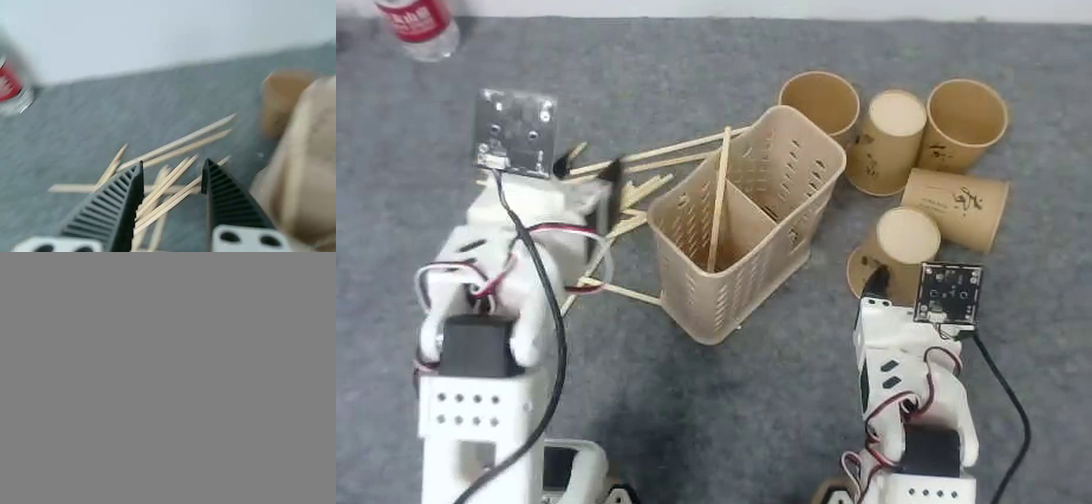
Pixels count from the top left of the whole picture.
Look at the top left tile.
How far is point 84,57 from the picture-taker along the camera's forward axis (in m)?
0.516

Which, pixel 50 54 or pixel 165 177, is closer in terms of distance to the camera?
pixel 165 177

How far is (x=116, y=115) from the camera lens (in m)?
0.455

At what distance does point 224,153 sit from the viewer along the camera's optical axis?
1.283 feet

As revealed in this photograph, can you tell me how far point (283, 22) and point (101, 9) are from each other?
37.8cm

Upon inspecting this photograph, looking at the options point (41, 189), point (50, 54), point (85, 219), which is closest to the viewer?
point (85, 219)

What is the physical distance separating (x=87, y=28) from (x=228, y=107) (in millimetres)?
318

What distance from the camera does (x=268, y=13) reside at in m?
0.495

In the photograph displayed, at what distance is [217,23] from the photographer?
1.631 feet

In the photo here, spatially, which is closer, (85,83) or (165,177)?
(165,177)

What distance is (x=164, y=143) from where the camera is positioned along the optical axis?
0.406 meters

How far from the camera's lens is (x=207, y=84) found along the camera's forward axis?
0.505 metres

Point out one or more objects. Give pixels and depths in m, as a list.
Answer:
- thin wooden chopsticks (178, 141): 0.408 m

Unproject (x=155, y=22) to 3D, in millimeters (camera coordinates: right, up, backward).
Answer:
(-24, 208, -478)

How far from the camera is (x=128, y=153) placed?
0.395m

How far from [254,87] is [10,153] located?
0.473m

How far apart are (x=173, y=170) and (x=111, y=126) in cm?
14.6

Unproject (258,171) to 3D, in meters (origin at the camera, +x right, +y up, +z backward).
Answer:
(0.142, -0.069, -0.367)
